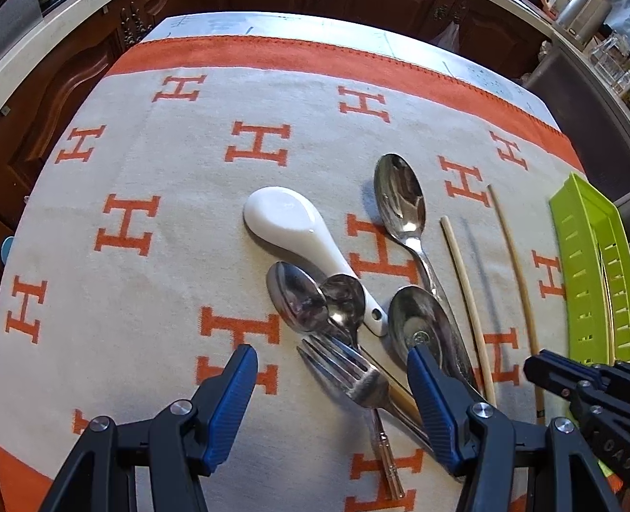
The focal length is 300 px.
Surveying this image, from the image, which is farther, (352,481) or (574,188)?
(574,188)

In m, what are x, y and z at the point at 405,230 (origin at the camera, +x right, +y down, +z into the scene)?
(0.059, -0.018, 0.190)

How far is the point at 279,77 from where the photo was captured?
25.0cm

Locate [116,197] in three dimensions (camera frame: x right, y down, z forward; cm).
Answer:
(-14.5, -4.5, 17.9)

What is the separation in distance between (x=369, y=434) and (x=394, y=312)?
7.3cm

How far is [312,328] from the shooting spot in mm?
161

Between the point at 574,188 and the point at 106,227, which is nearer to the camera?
the point at 106,227

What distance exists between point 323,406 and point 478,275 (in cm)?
14.6

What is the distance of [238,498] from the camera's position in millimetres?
120

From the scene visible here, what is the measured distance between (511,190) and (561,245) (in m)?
0.080

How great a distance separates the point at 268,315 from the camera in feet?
0.542

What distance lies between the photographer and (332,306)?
0.532 ft

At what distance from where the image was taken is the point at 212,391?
84 millimetres

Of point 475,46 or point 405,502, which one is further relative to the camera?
point 475,46

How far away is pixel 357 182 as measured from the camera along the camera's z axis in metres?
0.210

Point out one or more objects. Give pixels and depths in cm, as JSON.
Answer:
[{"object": "cloth", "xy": [137, 180], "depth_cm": 18.6}]

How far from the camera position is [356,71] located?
27.2 centimetres

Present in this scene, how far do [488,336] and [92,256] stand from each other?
0.925 ft
